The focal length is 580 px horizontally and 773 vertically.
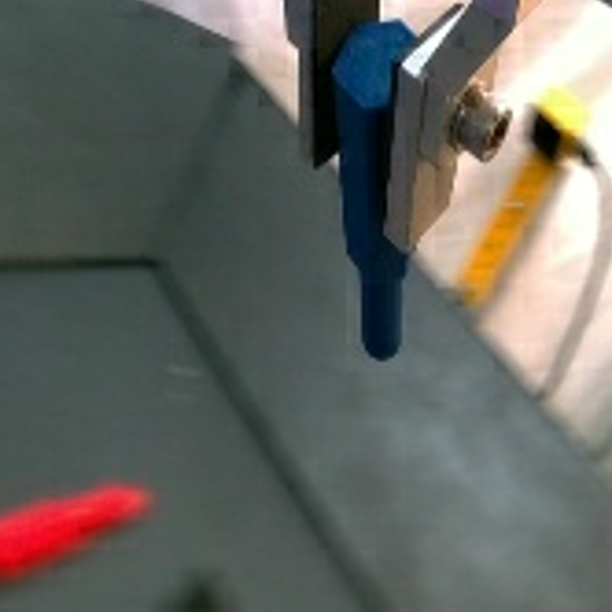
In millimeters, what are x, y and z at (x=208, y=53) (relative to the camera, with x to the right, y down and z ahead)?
(-112, -218, 665)

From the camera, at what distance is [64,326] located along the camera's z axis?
1.614 feet

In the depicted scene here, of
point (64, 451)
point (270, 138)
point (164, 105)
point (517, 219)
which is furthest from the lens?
point (270, 138)

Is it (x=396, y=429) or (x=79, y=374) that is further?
(x=396, y=429)

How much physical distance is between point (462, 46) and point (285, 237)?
1.666ft

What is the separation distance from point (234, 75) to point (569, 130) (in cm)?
39.2

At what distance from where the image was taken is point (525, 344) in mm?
588

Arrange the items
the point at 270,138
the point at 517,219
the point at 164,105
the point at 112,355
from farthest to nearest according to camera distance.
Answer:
the point at 270,138 → the point at 164,105 → the point at 517,219 → the point at 112,355

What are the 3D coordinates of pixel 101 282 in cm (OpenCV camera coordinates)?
(-19.3, -1.7, 55.4)

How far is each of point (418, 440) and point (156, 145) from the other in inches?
13.76

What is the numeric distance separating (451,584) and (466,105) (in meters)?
0.417

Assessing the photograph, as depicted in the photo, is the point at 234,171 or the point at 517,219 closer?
the point at 517,219

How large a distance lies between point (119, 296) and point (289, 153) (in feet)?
0.722

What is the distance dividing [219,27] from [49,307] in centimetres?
44.2

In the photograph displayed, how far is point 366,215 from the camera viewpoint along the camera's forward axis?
0.483 feet

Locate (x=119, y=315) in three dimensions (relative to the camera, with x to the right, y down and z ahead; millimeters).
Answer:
(-170, 6, 539)

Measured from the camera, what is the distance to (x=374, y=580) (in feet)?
1.552

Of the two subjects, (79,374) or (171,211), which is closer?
(79,374)

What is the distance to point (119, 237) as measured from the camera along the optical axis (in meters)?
0.580

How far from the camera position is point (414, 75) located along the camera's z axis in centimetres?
10.7

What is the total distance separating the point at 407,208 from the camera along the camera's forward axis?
0.127 meters

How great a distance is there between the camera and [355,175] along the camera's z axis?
142 mm

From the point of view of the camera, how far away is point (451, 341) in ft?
1.781
